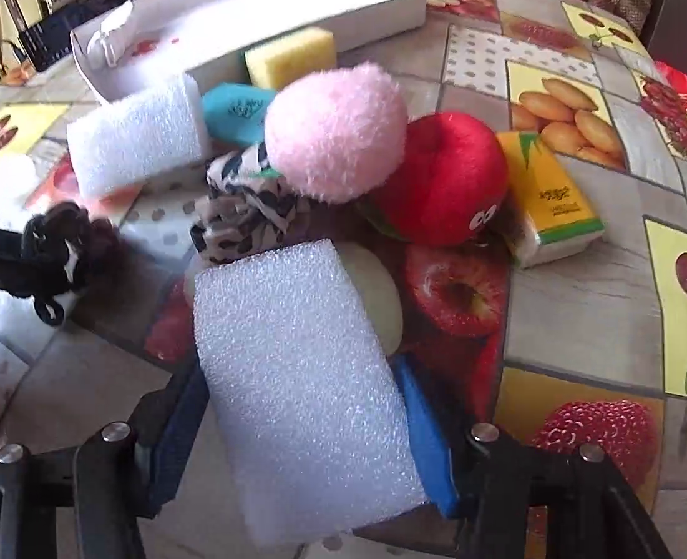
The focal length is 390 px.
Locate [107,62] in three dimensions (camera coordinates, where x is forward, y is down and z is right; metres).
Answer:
(0.283, -0.215, -0.230)

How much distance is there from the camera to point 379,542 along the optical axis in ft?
0.39

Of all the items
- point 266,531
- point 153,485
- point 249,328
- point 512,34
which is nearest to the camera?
point 153,485

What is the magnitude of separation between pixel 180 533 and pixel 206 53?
0.35 m

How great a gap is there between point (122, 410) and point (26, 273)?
0.270 ft

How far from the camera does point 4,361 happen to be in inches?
5.84

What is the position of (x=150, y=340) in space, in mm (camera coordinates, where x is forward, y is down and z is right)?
(163, 30, -89)

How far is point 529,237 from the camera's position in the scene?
165mm

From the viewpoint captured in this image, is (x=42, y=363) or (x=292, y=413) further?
(x=42, y=363)

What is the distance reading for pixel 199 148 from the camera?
18.4 centimetres

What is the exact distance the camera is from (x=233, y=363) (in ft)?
0.36

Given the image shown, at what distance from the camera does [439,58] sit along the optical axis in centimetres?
28.2

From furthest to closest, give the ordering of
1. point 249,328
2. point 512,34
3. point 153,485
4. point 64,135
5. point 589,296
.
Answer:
1. point 512,34
2. point 64,135
3. point 589,296
4. point 249,328
5. point 153,485

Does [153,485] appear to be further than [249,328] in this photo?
No

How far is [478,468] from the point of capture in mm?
69

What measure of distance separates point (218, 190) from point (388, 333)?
3.93 inches

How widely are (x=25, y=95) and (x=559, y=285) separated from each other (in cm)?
53.3

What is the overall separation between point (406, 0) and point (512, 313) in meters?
0.28

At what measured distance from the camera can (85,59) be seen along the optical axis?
27.3 centimetres

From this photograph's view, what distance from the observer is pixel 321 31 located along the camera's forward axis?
0.22 metres

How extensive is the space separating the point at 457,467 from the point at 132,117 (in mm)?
216

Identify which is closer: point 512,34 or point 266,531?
point 266,531

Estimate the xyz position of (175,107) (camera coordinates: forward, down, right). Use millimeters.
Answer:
(175, -91, -87)
